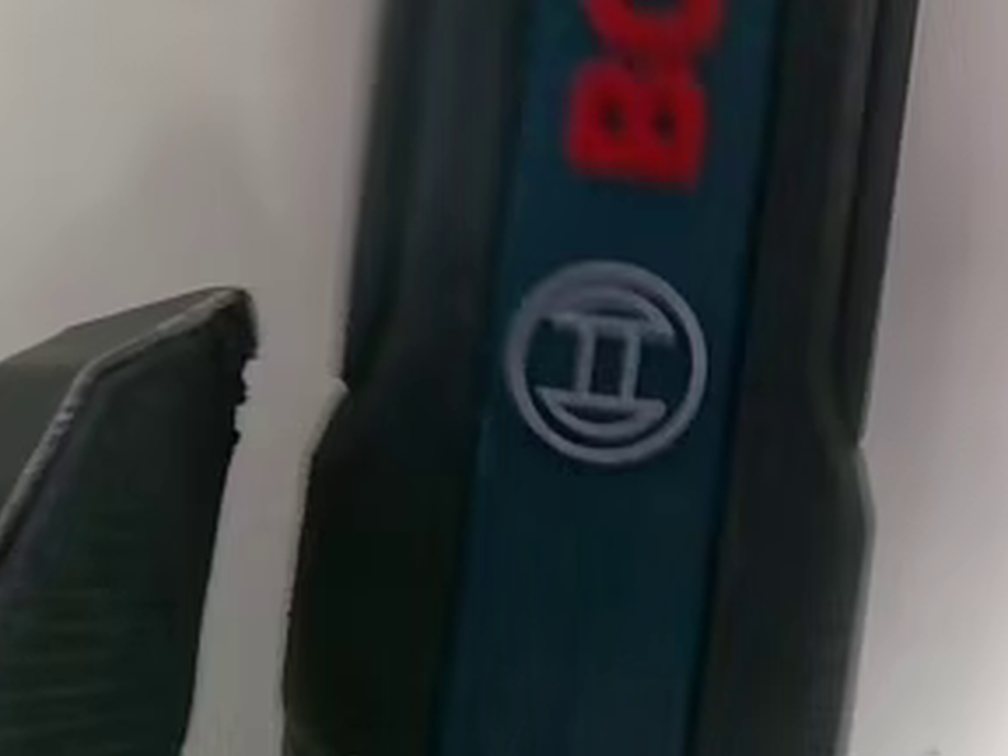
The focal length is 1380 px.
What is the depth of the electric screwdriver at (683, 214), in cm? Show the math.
Real size ≈ 3.2 cm
Edges: (365, 176), (883, 239)
Apparent size = √((883 − 365)² + (239 − 176)²) = 522 px
Distance = focal length × real size / apparent size = 1380 × 3.2 / 522 = 8.5 cm
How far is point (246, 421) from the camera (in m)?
0.106
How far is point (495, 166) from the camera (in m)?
0.076
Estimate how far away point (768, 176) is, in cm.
7.9
